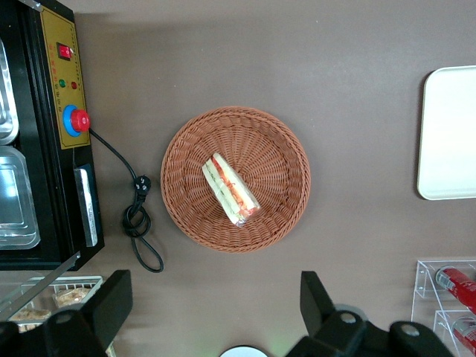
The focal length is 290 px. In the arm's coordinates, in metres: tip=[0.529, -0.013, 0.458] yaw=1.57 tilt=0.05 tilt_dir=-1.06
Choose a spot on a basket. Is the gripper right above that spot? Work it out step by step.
Basket: at (256, 144)
Going straight down, the gripper lands at: (241, 168)
Gap right in the picture ≈ 0.032 m
Gap up in the picture ≈ 0.047 m
Picture right, in the arm's axes = (cos(yaw), sin(yaw)) = (cos(1.57), sin(1.57)) = (0.001, 1.000)
Picture up, in the arm's axes = (-sin(yaw), cos(yaw)) = (-1.000, 0.001)
Move = gap right × picture right + gap up × picture up = 0.032 × (0.001, 1.000) + 0.047 × (-1.000, 0.001) = (-0.047, 0.032) m
New position = tip + move = (0.529, -0.013) + (-0.047, 0.032) = (0.482, 0.019) m
Length of the move = √((-0.047)² + 0.032²) = 0.057 m
Lined up (within 0.02 m)? 0.057 ≥ 0.02, so no
